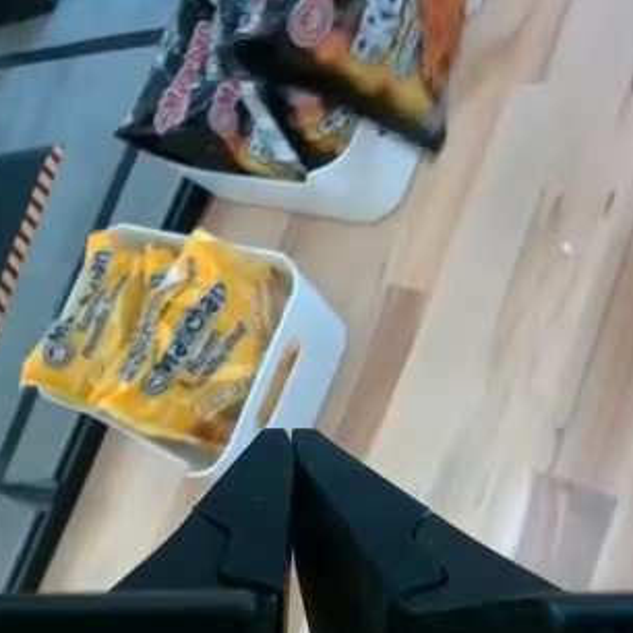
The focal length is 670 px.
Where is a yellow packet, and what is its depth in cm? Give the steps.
Pixel: (85, 340)
Opposite edges: (58, 395), (131, 254)
Span in the image = √((131 - 58)² + (395 - 254)²) = 159 px
True span ≈ 11.0 cm
Depth = focal length × true span / span in the image = 670 × 11.0 / 159 = 46.4 cm
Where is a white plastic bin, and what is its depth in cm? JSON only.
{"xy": [311, 327], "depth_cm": 40.0}
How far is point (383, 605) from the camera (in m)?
0.061
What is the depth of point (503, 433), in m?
0.363
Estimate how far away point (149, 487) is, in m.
0.506
